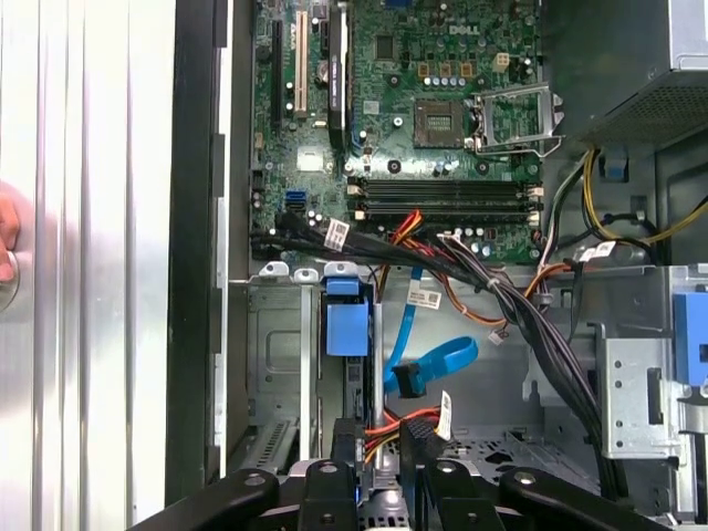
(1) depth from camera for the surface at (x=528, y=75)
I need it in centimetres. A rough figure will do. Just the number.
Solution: 38
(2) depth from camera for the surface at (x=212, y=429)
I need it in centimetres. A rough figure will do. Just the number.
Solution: 21
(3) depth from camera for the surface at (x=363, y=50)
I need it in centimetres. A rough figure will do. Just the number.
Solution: 38
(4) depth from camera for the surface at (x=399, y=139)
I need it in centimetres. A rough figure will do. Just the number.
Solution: 38
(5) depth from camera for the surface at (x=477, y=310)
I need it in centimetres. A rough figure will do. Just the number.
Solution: 38
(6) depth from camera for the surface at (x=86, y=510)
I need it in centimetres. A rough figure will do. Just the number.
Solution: 38
